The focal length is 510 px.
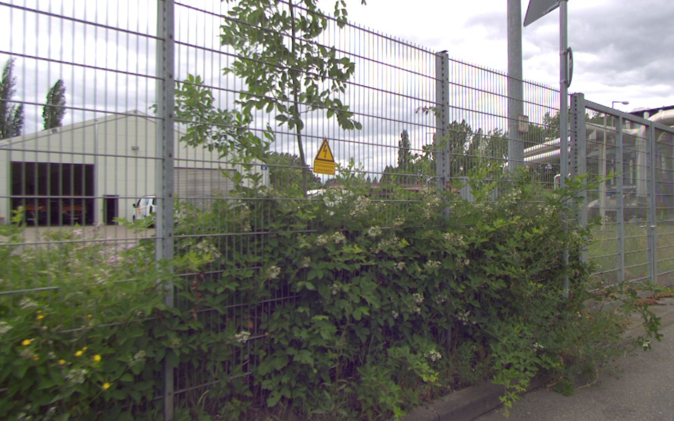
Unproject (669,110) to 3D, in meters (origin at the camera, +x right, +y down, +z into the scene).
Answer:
(15.10, -4.39, 23.52)

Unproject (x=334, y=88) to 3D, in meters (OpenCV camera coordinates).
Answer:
(-0.02, -0.84, 3.62)

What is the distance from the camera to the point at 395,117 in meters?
3.90

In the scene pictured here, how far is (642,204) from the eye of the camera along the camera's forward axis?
7.55m

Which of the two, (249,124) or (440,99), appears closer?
(249,124)

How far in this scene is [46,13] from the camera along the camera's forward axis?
2.23 m

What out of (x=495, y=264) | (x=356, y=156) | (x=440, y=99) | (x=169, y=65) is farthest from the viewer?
(x=495, y=264)

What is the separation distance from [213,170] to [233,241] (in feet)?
119

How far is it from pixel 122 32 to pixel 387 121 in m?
2.05

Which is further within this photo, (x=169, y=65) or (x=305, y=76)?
(x=305, y=76)

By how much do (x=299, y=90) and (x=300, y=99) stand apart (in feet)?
0.20

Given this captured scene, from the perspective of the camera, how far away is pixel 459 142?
177 inches

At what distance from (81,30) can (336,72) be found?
1.73 metres

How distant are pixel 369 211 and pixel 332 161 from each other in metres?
0.51

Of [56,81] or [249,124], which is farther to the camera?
[249,124]

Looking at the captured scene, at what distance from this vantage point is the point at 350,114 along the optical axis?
148 inches

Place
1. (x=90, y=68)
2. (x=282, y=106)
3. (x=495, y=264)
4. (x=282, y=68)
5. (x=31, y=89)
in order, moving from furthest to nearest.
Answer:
(x=495, y=264) > (x=282, y=106) > (x=282, y=68) > (x=90, y=68) > (x=31, y=89)

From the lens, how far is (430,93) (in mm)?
4272

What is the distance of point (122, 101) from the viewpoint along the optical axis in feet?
7.99

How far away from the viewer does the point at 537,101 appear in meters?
5.38

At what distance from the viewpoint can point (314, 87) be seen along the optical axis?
11.4 ft

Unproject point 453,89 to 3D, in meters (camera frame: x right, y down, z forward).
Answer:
(0.98, -0.99, 4.34)

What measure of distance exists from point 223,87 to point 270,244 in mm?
952
